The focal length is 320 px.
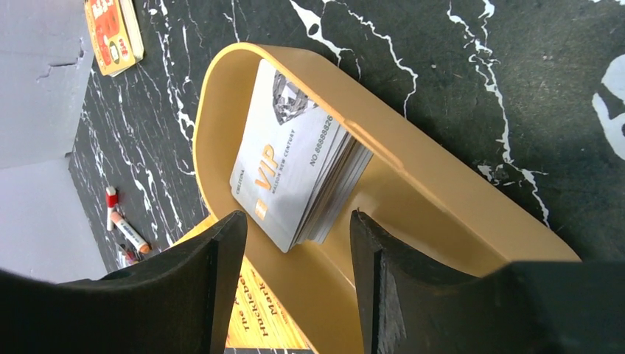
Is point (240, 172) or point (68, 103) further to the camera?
point (68, 103)

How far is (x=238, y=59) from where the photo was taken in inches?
5.75

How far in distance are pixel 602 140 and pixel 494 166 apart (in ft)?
0.101

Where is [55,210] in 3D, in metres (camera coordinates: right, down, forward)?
(-0.558, 0.065, 0.684)

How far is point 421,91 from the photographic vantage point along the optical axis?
13.0cm

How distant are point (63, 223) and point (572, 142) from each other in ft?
2.829

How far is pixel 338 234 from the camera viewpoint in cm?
17.3

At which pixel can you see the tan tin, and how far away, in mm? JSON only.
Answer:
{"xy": [450, 195], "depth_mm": 94}

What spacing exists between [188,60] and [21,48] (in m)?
0.295

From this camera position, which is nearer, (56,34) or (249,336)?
(249,336)

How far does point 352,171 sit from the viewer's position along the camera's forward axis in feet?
0.488

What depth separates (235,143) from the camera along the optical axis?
18.5 cm

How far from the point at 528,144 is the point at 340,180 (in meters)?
0.075

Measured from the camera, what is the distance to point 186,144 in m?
0.282

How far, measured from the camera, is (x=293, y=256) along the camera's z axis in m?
0.179

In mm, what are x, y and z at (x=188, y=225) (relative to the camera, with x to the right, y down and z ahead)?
(-125, 45, 320)

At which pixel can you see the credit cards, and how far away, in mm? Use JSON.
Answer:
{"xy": [295, 158], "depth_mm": 148}

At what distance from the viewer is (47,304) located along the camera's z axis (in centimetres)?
3.9

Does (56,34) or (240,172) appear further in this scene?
(56,34)
